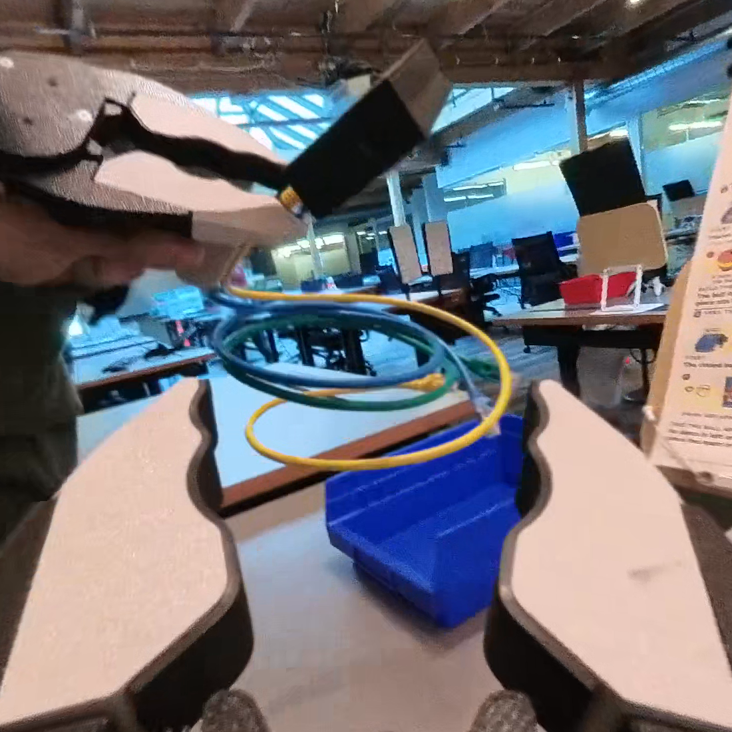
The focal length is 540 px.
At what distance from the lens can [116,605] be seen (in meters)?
0.07

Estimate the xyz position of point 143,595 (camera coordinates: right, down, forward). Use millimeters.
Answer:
(-30, 31, 70)

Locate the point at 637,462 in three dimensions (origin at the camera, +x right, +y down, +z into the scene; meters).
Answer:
(0.049, 0.018, 0.095)

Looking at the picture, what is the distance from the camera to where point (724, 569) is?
0.07 m

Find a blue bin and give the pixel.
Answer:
[428,527]

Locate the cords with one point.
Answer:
(353,361)

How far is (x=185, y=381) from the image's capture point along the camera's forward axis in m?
0.12

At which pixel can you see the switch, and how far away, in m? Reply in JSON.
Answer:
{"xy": [373, 133], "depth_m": 0.212}

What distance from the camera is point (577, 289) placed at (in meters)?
2.48

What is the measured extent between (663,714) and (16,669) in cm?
7.5

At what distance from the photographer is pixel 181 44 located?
528.3 centimetres

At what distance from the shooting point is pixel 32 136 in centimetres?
22.9

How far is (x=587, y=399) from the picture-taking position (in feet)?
9.61

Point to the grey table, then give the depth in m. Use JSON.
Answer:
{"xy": [339, 638], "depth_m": 0.490}

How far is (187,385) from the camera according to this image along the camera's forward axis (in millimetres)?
120
